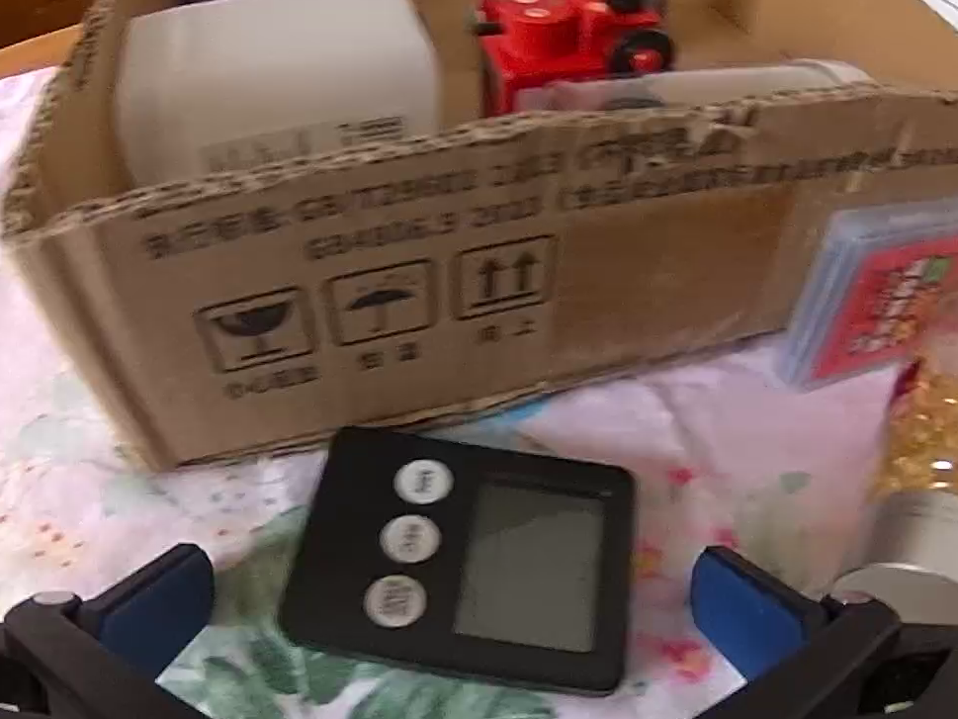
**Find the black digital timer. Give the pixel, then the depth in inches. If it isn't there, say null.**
[463, 563], 6 inches

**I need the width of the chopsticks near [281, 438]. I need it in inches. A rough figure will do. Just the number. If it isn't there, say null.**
null

